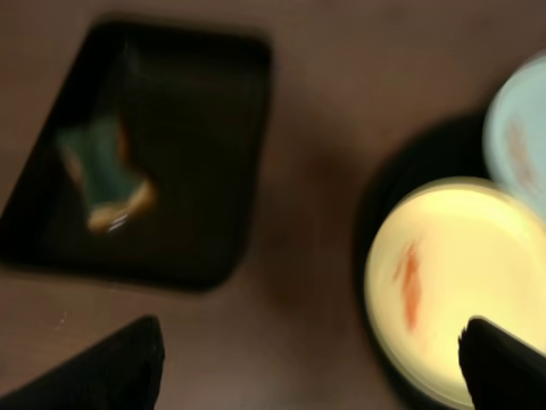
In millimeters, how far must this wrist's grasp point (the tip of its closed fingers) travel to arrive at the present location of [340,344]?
229

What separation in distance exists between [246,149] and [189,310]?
159 mm

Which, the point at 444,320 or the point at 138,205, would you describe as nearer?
the point at 444,320

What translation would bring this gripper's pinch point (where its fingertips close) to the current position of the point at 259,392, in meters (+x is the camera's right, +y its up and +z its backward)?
(-0.019, -0.114, -0.199)

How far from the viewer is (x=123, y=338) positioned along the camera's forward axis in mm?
82

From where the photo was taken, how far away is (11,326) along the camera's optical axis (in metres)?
0.323

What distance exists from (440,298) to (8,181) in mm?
412

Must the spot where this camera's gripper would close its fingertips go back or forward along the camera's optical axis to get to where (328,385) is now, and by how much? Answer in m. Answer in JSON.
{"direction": "forward", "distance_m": 0.197}

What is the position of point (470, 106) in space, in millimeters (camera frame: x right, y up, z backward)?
(217, 108, -384)

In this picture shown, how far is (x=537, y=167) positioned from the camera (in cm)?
33.6

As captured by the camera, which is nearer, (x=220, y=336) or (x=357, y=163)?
(x=220, y=336)

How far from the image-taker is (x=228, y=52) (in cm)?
40.5

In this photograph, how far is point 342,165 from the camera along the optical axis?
364mm

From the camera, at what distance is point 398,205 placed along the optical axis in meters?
0.340

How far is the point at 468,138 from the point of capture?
0.355 metres

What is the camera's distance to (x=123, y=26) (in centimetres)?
40.2

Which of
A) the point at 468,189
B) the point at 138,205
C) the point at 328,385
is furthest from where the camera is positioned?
the point at 138,205

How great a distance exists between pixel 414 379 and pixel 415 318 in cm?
4.9

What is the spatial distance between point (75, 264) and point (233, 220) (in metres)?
0.140

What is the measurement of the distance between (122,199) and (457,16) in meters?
0.437

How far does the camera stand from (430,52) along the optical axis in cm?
41.3

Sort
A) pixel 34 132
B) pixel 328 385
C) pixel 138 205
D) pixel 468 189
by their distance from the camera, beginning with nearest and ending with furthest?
pixel 328 385
pixel 468 189
pixel 138 205
pixel 34 132

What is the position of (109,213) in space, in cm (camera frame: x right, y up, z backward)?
(-14.0, -0.7, -33.5)

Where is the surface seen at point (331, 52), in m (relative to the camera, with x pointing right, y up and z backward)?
(0.068, 0.174, -0.418)

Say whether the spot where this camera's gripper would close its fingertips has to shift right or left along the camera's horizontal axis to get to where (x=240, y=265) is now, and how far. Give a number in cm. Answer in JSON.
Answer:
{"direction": "left", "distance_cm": 3.7}

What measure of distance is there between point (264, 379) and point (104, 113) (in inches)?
11.89

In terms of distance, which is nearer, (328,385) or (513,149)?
(328,385)
